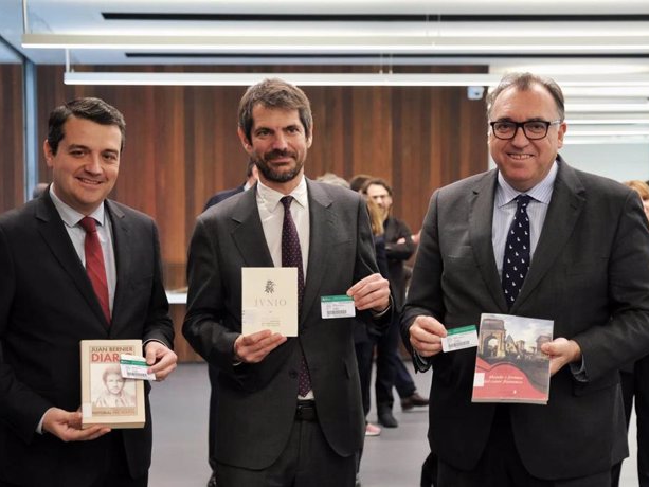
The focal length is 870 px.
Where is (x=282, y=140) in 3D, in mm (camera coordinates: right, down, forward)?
(-118, -287, 2424)

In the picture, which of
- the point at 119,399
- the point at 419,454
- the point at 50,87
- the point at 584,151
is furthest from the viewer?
the point at 584,151

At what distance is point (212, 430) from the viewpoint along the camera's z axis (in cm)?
505

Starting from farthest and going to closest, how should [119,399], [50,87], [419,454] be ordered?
[50,87] → [419,454] → [119,399]

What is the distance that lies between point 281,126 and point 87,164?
0.54 meters

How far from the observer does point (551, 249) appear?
2.30m

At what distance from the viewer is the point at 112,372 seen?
2.25 meters

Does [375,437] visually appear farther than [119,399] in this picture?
Yes

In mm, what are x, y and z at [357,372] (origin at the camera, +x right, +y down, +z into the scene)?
(97, 381, 2585)

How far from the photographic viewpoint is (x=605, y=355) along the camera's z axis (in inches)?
87.6

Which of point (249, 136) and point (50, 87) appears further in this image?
point (50, 87)

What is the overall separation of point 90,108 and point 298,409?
1.02m

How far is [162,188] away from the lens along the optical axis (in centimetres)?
1002

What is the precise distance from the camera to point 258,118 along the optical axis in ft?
8.00

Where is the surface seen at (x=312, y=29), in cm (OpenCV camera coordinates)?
(-12, -211, 859)

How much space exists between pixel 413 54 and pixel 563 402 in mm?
7850

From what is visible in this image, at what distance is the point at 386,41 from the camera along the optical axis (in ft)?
21.8

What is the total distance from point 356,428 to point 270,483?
290 millimetres

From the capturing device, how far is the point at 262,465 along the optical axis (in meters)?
2.37

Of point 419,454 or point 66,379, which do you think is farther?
point 419,454

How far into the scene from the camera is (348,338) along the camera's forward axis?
8.31 feet

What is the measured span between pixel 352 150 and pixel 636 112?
4077 millimetres

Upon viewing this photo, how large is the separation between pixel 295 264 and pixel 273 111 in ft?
1.43
